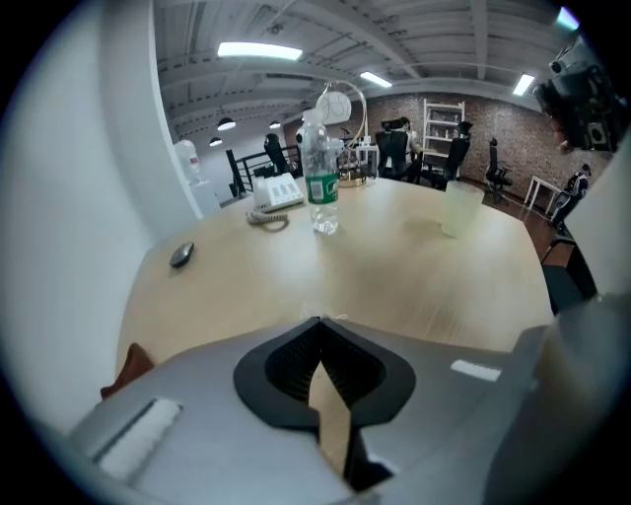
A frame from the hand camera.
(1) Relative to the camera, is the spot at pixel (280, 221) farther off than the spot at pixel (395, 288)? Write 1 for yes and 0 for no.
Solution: 1
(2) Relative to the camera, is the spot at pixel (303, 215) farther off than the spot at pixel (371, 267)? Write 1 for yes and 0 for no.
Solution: 1
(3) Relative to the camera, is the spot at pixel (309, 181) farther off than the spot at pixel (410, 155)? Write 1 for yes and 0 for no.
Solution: 0
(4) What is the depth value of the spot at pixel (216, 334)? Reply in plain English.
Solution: I'd say 165 millimeters.
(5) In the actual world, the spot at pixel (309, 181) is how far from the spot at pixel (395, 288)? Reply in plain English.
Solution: Straight line: 232 millimeters.
